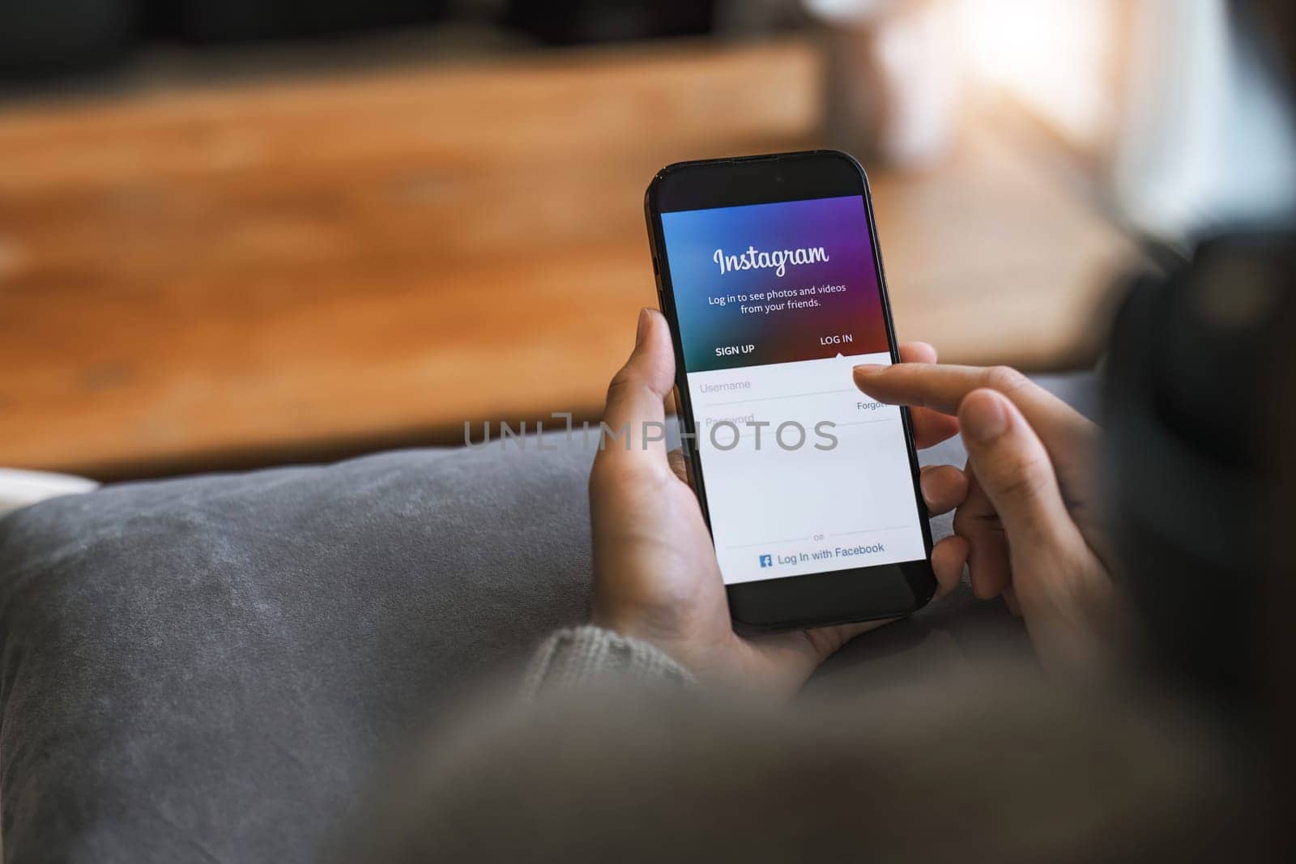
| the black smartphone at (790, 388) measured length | 0.14 m |
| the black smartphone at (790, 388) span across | 0.07 m |
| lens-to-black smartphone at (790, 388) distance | 0.53 m |
